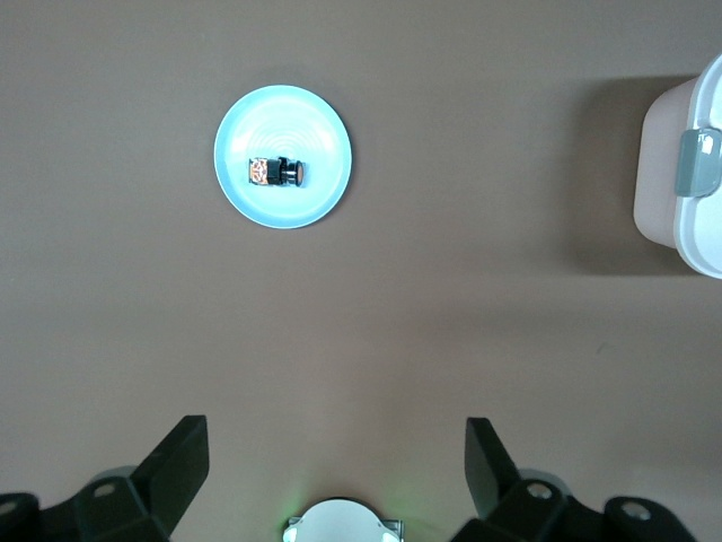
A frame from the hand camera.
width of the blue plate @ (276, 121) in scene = 0.18 m.
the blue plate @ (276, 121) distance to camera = 0.58 m.
